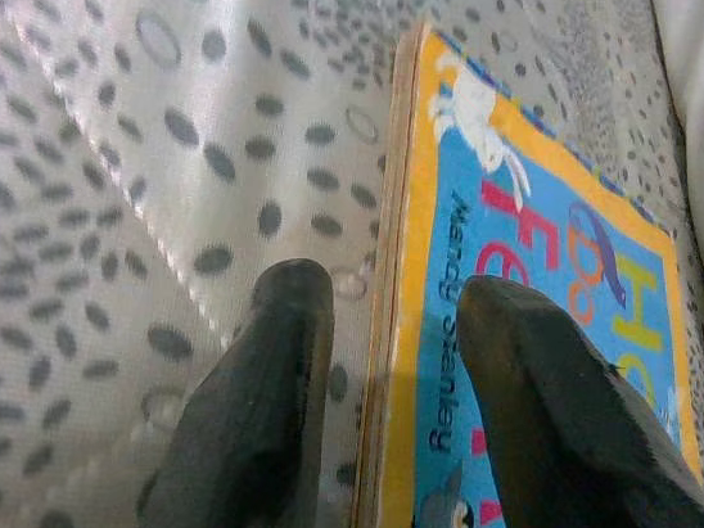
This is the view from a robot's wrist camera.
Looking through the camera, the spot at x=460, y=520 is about 0.114 m away.
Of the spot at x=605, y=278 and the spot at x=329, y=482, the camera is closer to the spot at x=329, y=482.
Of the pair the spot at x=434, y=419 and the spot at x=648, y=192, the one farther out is the spot at x=648, y=192.
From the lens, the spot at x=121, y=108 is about 0.101 m away.
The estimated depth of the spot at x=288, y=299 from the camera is 0.093 m.
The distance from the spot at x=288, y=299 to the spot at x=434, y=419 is 0.047 m.
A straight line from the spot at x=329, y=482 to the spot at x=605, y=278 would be 0.140 m long.
